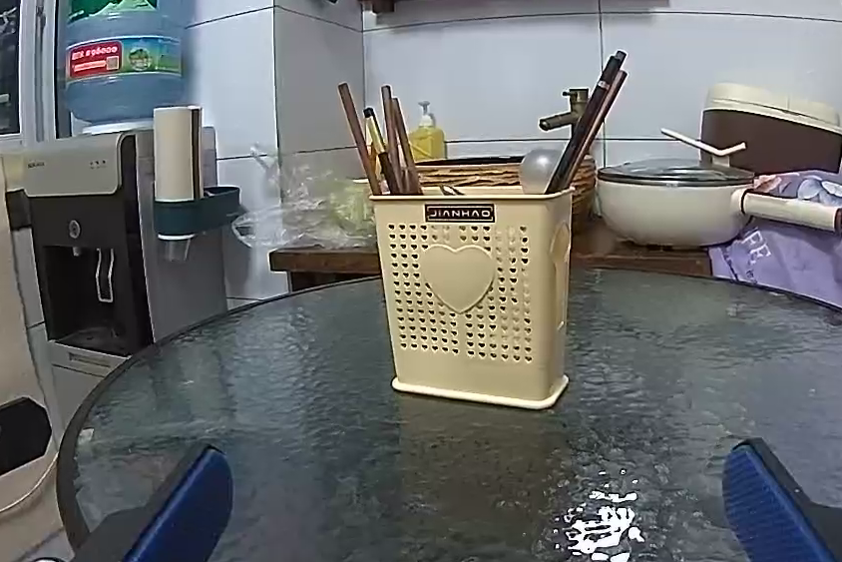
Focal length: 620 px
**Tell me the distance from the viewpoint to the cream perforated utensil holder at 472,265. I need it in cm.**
43.3 cm from the camera.

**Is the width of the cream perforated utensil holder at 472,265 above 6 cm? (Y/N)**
Y.

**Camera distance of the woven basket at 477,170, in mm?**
Roughly 1028 mm from the viewpoint.

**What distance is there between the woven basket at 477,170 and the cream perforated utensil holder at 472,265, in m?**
Looks like 0.617 m.

